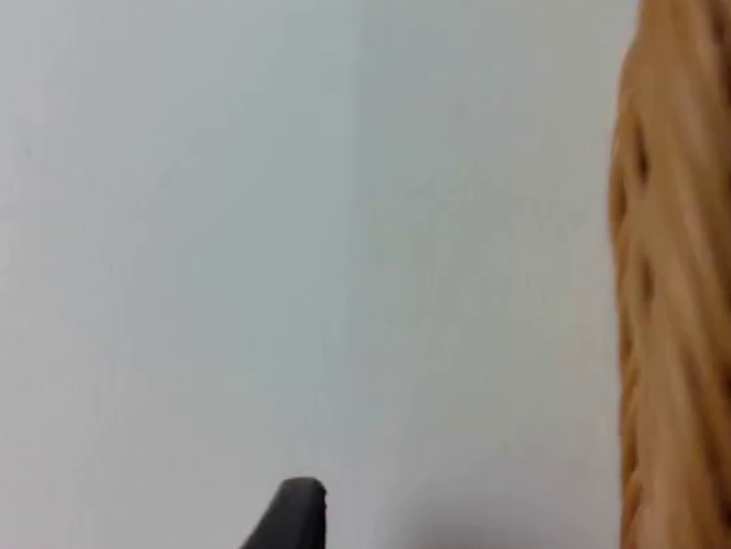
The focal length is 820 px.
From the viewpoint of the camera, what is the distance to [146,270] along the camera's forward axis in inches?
6.60

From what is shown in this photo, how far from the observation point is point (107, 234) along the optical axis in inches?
6.57

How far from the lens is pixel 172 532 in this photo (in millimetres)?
163

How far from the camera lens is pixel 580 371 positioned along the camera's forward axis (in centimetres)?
18.2

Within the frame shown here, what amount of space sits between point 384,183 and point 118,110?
0.057 m

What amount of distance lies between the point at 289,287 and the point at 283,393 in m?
0.022

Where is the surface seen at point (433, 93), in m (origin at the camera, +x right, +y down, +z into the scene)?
(0.015, -0.040, 0.184)

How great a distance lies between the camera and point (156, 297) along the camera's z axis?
16.7 cm

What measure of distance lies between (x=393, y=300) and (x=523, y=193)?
39 mm

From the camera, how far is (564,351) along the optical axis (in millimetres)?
182

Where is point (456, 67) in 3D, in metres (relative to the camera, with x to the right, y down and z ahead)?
(0.020, -0.046, 0.185)

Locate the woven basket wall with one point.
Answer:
[704,301]

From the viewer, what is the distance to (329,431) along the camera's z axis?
6.73 inches

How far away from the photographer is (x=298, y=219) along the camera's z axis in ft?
0.574

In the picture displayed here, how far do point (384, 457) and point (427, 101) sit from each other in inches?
3.07
